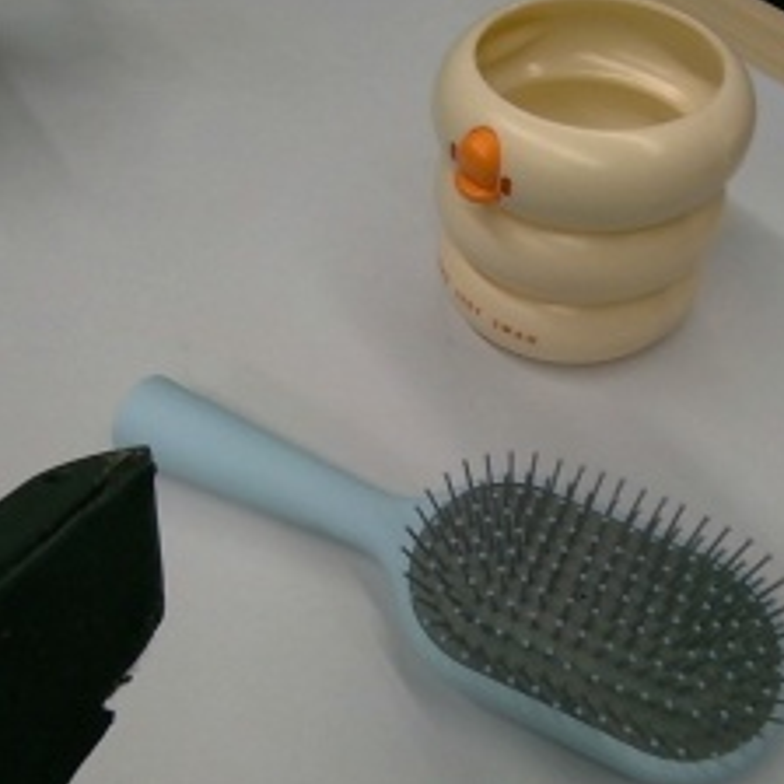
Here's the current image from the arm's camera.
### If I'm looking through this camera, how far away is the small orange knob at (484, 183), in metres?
0.229 m.

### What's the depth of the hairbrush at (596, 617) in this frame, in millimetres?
About 209 mm from the camera.

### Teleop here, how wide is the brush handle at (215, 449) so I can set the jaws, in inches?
Somewhere near 0.9 in.

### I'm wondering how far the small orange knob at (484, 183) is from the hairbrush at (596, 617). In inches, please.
Around 5.1 in.

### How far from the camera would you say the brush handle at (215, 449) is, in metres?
Close to 0.252 m.

